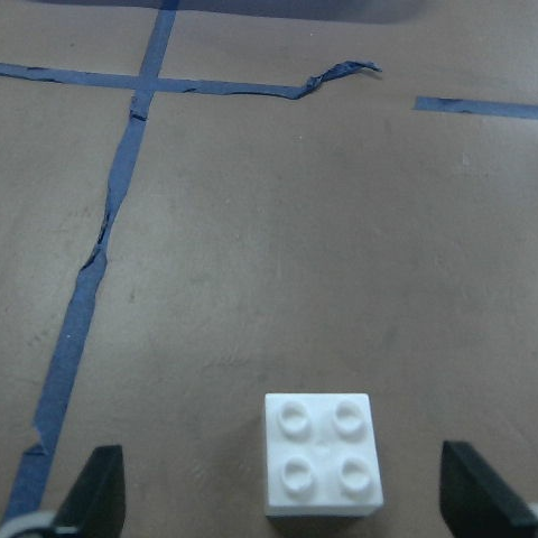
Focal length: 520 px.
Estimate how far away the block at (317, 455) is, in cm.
15.1
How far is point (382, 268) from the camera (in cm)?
20.8
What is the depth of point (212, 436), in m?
0.172
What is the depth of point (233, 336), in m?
0.191
